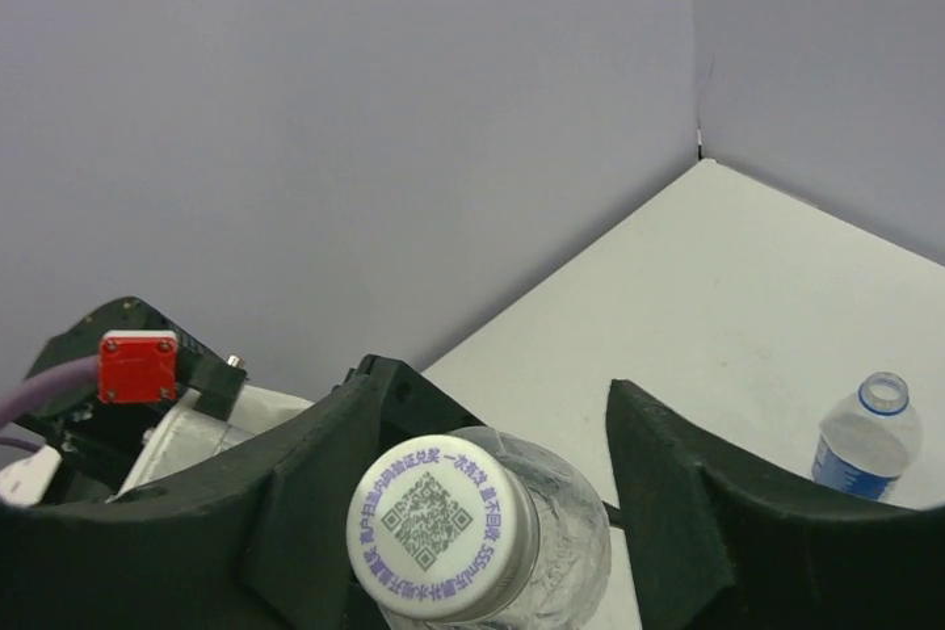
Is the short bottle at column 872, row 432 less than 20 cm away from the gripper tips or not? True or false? false
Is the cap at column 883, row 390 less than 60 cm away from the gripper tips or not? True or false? true
